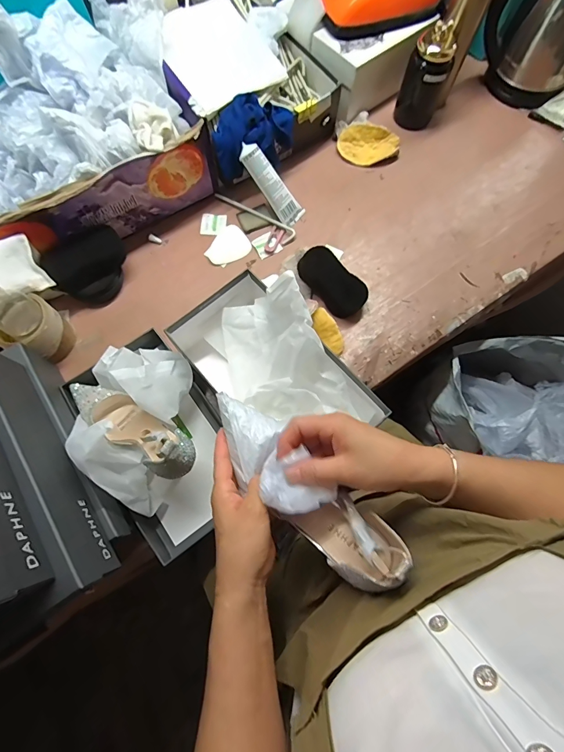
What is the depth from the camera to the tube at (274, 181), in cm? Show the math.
Edges: (242, 145), (297, 221)
Physical span across the view ≈ 16.5 cm
Span in the image = sqrt((297 - 242)^2 + (221 - 145)^2) = 94 px
Focal length ≈ 370 px
Distance = focal length * physical span / span in the image = 370 * 16.5 / 94 = 64.9 cm
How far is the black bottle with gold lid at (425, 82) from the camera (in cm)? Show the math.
Edges: (444, 21), (408, 130)
Physical span across the view ≈ 21.6 cm
Span in the image = sqrt((444 - 408)^2 + (130 - 21)^2) = 115 px
Distance = focal length * physical span / span in the image = 370 * 21.6 / 115 = 69.5 cm
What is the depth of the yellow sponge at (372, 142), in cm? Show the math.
Edges: (336, 144), (399, 144)
Physical span across the view ≈ 12.4 cm
Span in the image = 399 - 336 = 63 px
Distance = focal length * physical span / span in the image = 370 * 12.4 / 63 = 72.8 cm
